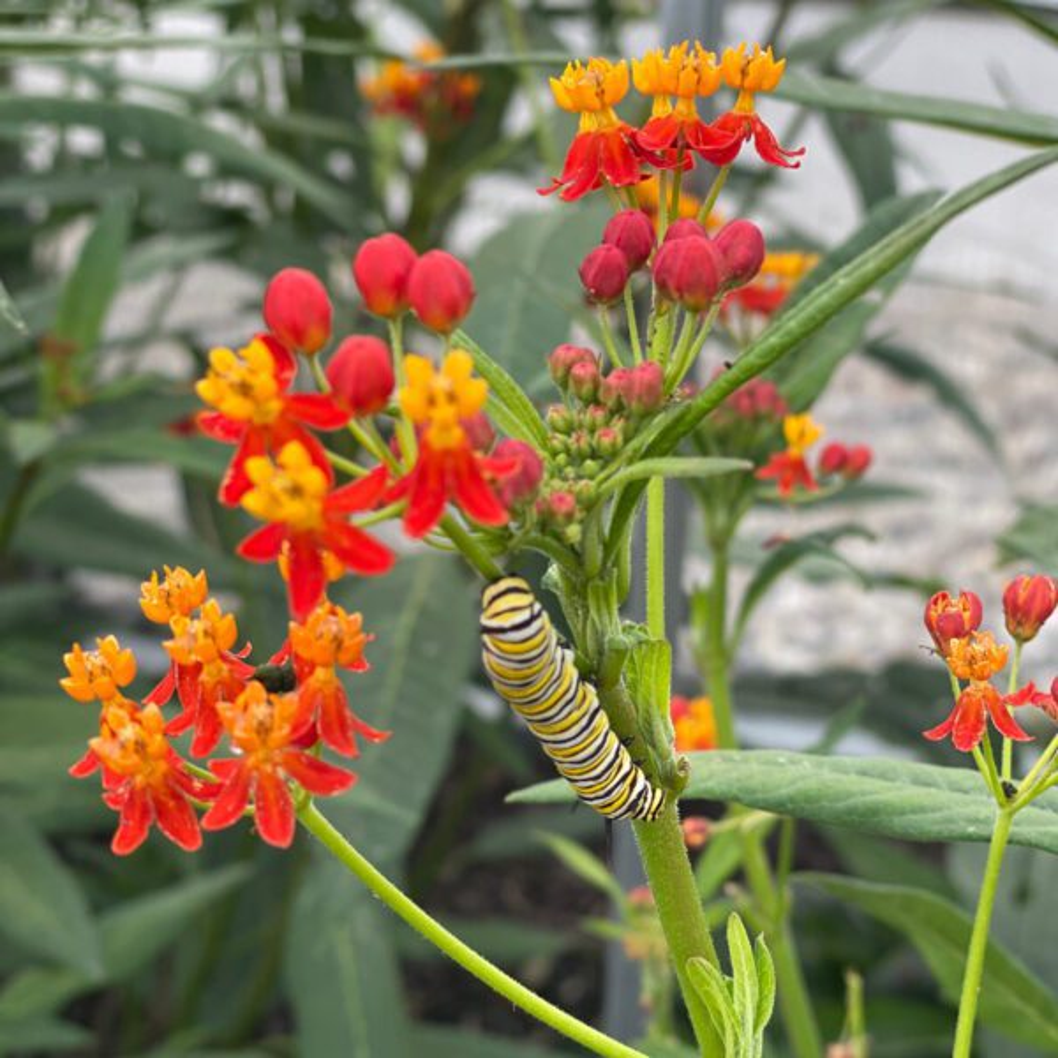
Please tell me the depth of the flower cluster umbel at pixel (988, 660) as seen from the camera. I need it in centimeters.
34.3 centimeters.

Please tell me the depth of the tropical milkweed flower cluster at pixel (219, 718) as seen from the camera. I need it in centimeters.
32.3 centimeters.

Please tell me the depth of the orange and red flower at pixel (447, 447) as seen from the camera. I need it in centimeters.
29.3 centimeters.

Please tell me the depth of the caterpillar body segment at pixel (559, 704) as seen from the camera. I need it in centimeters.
30.6 centimeters.

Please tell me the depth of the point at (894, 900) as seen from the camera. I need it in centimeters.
43.2 centimeters.

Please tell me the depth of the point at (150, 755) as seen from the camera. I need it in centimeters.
31.8 centimeters.

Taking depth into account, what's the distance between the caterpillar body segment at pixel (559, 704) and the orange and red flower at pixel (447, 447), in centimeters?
3.6 centimeters.

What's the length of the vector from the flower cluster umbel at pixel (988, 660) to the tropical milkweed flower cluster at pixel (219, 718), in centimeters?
10.5 centimeters.

